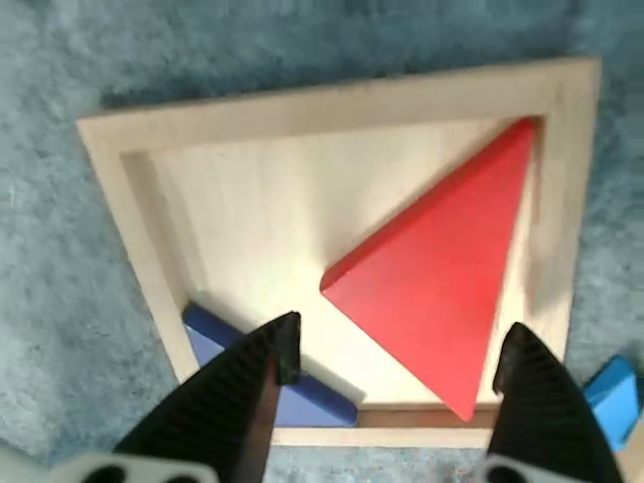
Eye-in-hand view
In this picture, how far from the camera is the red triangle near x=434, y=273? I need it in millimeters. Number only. 120
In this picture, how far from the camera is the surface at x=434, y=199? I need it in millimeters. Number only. 112
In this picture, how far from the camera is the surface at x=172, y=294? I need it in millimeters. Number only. 135
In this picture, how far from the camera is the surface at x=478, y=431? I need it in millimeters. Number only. 148
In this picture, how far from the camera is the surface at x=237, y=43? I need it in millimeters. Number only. 107
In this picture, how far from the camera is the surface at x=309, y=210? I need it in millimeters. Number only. 123
